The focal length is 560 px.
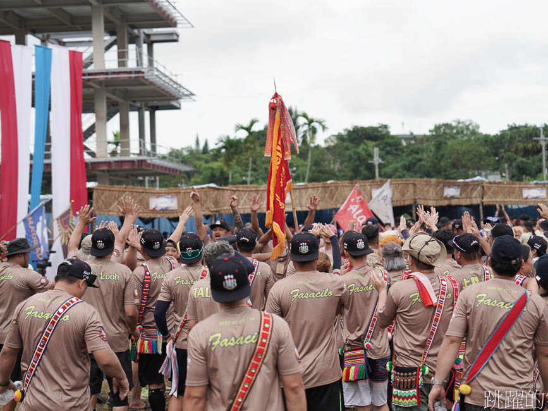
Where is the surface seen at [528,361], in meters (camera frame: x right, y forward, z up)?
(1.82, 4.03, -1.12)

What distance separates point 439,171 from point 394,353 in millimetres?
48059

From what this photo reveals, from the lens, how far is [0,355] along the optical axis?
15.1ft

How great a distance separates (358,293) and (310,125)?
41.3 meters

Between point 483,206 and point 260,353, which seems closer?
point 260,353

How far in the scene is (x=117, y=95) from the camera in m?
35.0

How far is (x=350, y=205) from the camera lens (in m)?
14.3

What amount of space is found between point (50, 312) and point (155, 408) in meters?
2.64

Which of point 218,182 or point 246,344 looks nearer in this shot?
point 246,344

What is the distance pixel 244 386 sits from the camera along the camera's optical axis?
341 cm

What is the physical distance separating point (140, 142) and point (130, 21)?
7.32m

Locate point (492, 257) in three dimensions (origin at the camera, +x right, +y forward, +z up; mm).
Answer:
(1621, 4188, -383)

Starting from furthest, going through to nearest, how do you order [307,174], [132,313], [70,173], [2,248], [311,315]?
[307,174] > [70,173] > [2,248] > [132,313] > [311,315]

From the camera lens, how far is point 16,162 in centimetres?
1624

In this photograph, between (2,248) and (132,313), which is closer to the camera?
(132,313)

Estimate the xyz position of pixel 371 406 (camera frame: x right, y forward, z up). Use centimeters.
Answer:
(115, 668, -238)

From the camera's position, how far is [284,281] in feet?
16.2

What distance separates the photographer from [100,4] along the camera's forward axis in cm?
3096

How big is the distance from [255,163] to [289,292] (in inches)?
1880

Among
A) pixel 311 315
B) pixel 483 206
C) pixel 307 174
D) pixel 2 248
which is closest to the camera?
pixel 311 315

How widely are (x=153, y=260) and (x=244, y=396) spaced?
3837mm

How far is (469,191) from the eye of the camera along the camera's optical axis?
77.4ft

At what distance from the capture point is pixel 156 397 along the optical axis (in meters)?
6.46
